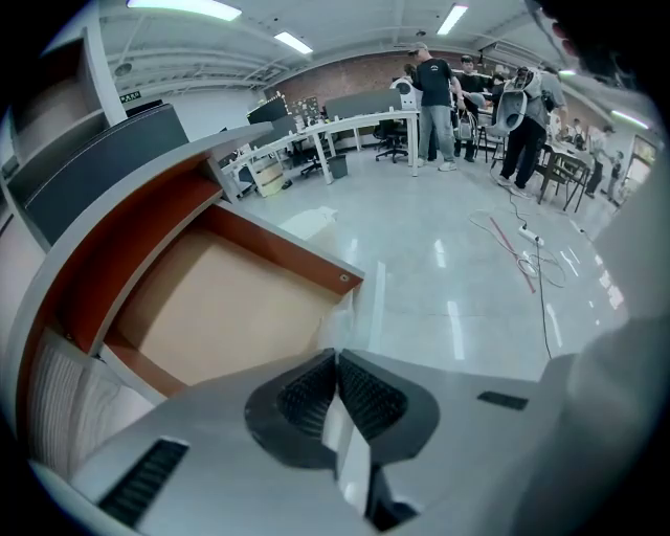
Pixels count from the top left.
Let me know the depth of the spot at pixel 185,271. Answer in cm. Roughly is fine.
Depth: 13 centimeters.

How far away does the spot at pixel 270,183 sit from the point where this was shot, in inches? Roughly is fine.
Estimated at 96 inches.

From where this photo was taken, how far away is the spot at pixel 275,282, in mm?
Looks like 183 millimeters.

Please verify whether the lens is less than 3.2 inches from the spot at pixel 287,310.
no

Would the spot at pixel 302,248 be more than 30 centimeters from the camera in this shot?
no

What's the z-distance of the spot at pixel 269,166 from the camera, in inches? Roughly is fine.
Around 90 inches.

